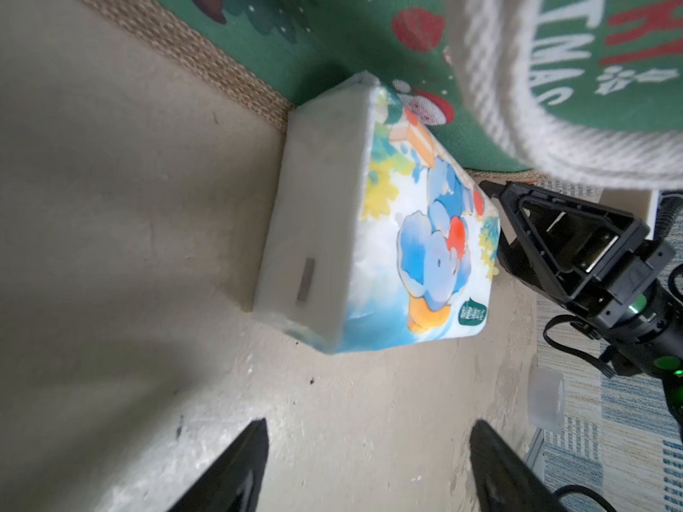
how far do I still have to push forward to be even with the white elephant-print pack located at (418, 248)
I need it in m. Looks like 0.041 m.
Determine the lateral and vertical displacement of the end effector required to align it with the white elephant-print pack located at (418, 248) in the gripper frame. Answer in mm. Move 19 mm right and 36 mm up.
